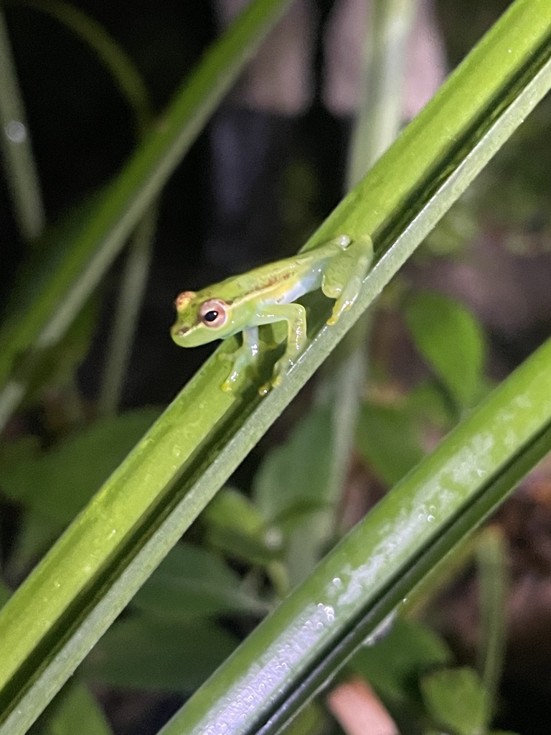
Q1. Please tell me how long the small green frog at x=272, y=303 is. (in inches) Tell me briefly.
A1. The real-world length of the small green frog at x=272, y=303 comes to approximately 0.9 in.

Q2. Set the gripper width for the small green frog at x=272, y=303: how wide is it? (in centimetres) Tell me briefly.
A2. The span of the small green frog at x=272, y=303 from edge to edge is 1.1 cm.

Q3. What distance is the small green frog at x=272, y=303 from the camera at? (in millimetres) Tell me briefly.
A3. From the lens, the small green frog at x=272, y=303 is about 88 mm away.

